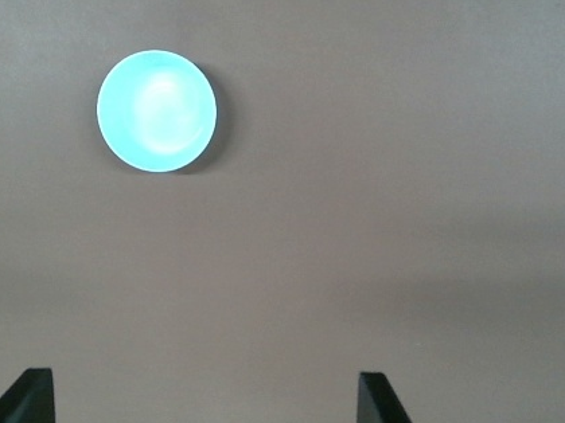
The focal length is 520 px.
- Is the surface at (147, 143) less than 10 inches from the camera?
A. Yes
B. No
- B
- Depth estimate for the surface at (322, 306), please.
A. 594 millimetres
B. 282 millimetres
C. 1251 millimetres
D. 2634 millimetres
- A
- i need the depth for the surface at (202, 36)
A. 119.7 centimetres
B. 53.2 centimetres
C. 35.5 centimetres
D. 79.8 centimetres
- B
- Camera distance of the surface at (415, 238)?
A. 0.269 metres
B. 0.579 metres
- B
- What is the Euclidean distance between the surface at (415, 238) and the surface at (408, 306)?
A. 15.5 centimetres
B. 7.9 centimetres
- B
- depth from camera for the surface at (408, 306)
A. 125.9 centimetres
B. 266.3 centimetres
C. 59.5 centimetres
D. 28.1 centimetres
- C
